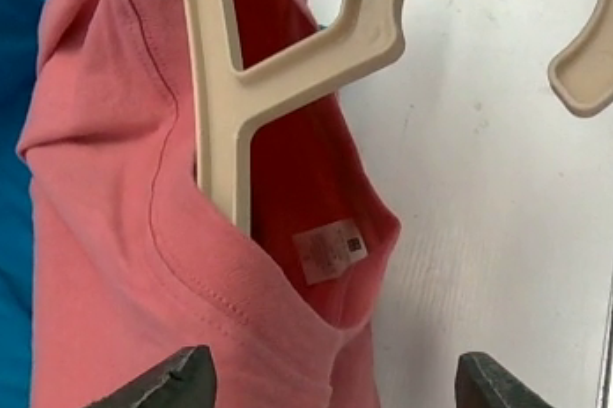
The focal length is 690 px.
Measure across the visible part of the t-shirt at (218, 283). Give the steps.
Real span ≈ 13.5 cm
Endpoints: (36, 283), (379, 283)
Apparent span = 379 - 36 = 343 px
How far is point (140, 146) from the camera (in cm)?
23.2
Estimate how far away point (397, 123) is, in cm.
51.2
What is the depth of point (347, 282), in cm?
30.5
